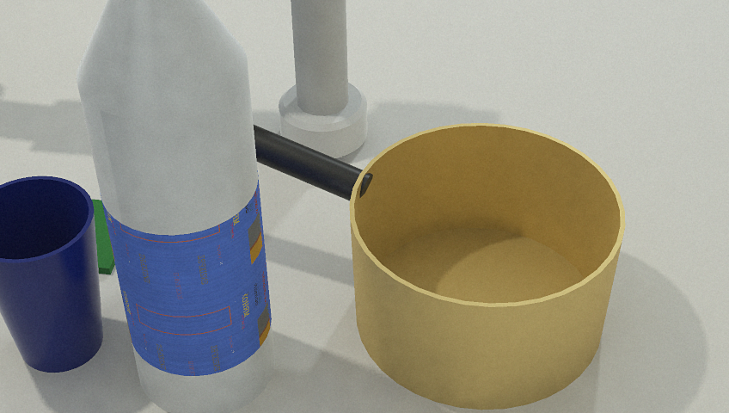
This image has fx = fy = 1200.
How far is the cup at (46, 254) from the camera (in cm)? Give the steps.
True size ≈ 12.7 cm
Edges: (40, 175), (55, 372)
Size in the image = √((55 - 40)² + (372 - 175)²) = 198 px
Distance = focal length · true size / size in the image = 1200 · 12.7 / 198 = 77.0 cm
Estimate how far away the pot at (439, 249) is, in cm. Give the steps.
True size ≈ 18.4 cm
Edges: (438, 127), (441, 403)
Size in the image = √((441 - 438)² + (403 - 127)²) = 276 px
Distance = focal length · true size / size in the image = 1200 · 18.4 / 276 = 80.0 cm
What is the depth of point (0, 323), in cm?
80.3
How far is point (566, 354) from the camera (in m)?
0.730
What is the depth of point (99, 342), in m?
0.781
